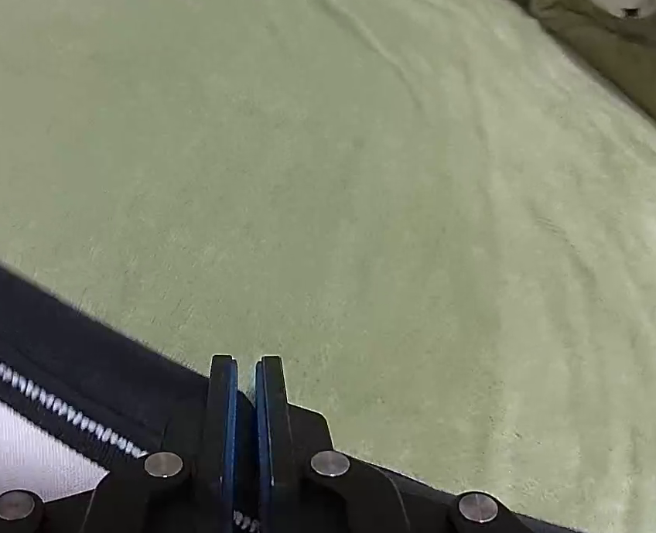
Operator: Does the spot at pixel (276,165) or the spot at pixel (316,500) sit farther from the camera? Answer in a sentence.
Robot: Between the spot at pixel (276,165) and the spot at pixel (316,500), the object deeper in the scene is the spot at pixel (276,165).
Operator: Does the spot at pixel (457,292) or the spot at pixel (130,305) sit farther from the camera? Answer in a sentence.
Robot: Between the spot at pixel (457,292) and the spot at pixel (130,305), the object deeper in the scene is the spot at pixel (457,292).
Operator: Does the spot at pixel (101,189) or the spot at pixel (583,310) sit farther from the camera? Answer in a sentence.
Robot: Between the spot at pixel (101,189) and the spot at pixel (583,310), the object deeper in the scene is the spot at pixel (583,310).
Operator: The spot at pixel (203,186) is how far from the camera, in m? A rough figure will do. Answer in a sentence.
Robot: The spot at pixel (203,186) appears at a camera distance of 0.17 metres.
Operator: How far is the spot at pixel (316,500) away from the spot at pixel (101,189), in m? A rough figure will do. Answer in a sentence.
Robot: distance from the spot at pixel (316,500) to the spot at pixel (101,189) is roughly 0.13 metres
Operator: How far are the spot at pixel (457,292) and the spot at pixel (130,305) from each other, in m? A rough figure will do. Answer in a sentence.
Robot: The estimated distance from the spot at pixel (130,305) to the spot at pixel (457,292) is 0.11 metres.
